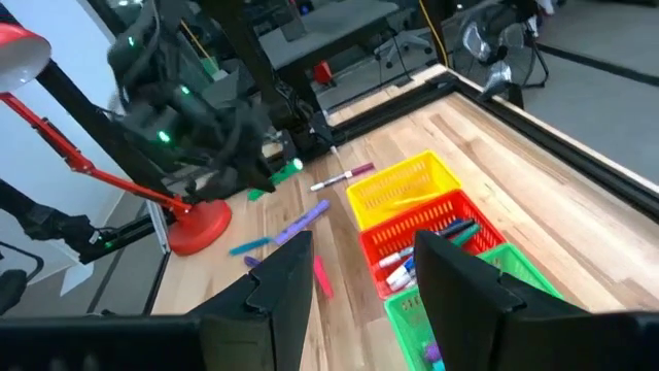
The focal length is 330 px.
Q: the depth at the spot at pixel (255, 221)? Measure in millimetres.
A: Somewhere near 684 mm.
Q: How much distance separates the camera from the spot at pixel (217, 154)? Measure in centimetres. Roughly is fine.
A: I'd say 46 cm.
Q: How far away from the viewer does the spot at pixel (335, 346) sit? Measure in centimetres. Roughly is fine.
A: 41 cm from the camera.
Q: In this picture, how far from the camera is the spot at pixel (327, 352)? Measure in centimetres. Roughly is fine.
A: The camera is 41 cm from the spot at pixel (327, 352).
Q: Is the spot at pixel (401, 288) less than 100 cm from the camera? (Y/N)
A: Y
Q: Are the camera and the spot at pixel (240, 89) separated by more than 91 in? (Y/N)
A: N
